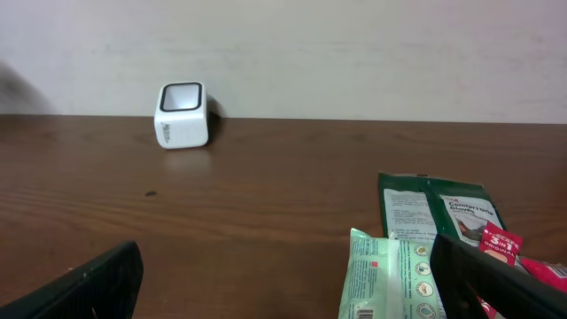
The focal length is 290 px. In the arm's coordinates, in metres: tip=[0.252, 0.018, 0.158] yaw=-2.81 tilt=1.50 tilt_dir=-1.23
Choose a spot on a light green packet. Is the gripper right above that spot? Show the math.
Light green packet: at (388, 289)
Where the gripper would land: below the image
Gap right in the image ~ 0.085 m
Gap up in the image ~ 0.092 m
Image right, in the arm's axes = (cos(yaw), sin(yaw)) = (cos(-2.81), sin(-2.81)) = (-0.946, -0.326)
Image up, in the arm's axes = (-sin(yaw), cos(yaw)) = (0.326, -0.946)
Move = gap right * image right + gap up * image up = 0.085 * (-0.946, -0.326) + 0.092 * (0.326, -0.946) = (-0.050, -0.115) m
New position = tip + move = (0.252, 0.018) + (-0.050, -0.115) = (0.202, -0.097) m
Length of the move = sqrt((-0.050)**2 + (-0.115)**2) = 0.125 m
Lined up (within 0.02 m)? 0.125 >= 0.02, so no
